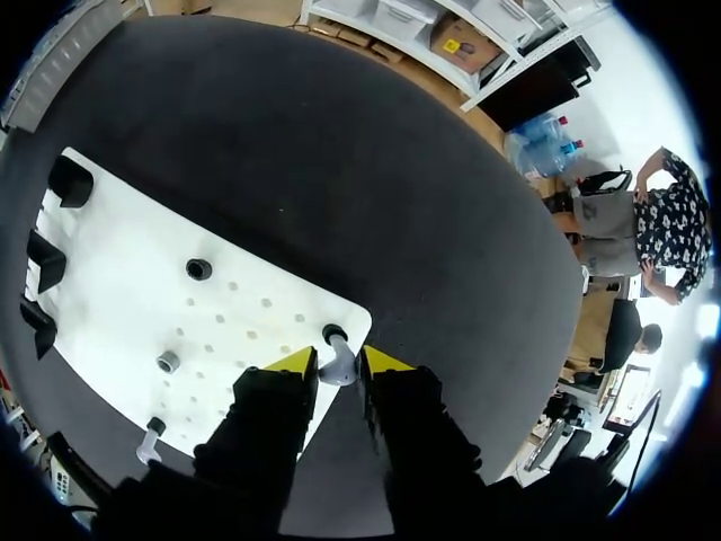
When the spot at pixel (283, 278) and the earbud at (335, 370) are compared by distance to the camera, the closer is the earbud at (335, 370).
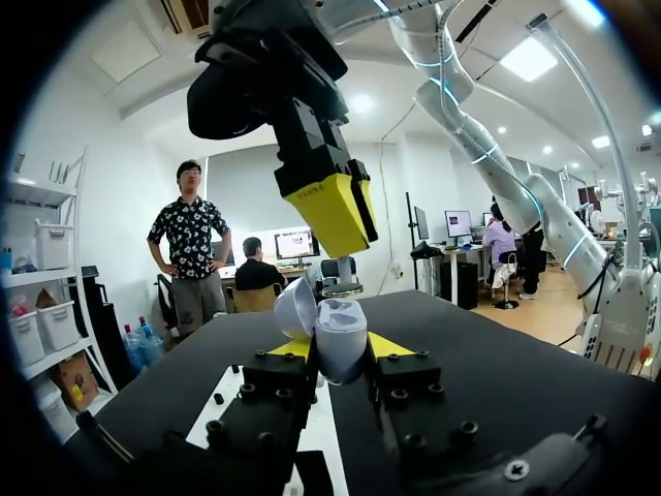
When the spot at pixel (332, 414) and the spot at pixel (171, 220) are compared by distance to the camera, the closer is the spot at pixel (332, 414).
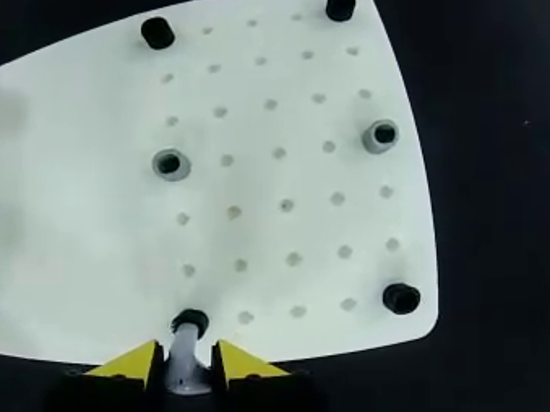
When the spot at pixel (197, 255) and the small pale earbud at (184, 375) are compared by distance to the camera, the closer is the small pale earbud at (184, 375).
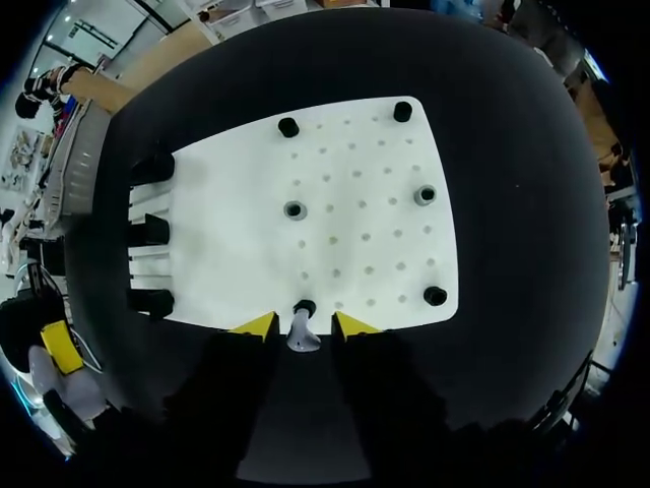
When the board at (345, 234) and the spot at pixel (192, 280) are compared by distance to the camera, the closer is the board at (345, 234).
